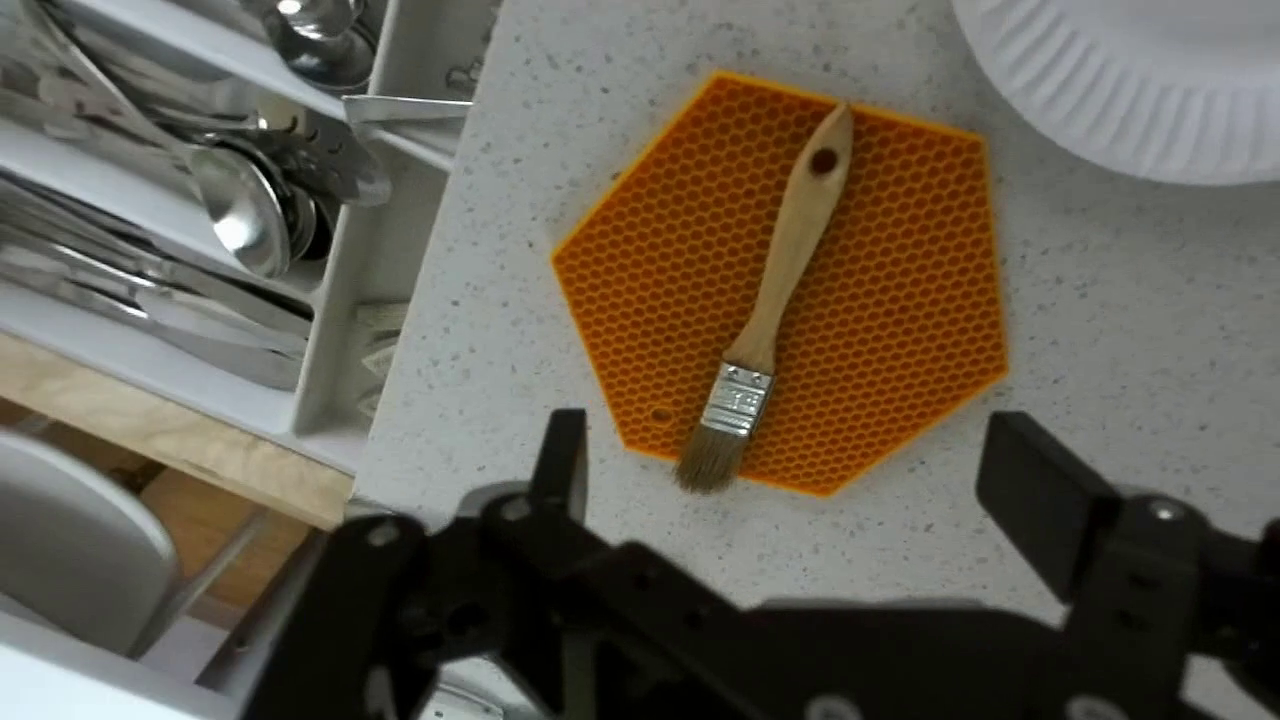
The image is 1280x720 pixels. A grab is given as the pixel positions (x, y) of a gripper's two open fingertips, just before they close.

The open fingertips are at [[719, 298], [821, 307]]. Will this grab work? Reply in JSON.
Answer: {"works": true}

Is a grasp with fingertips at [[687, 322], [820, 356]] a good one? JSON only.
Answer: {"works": true}

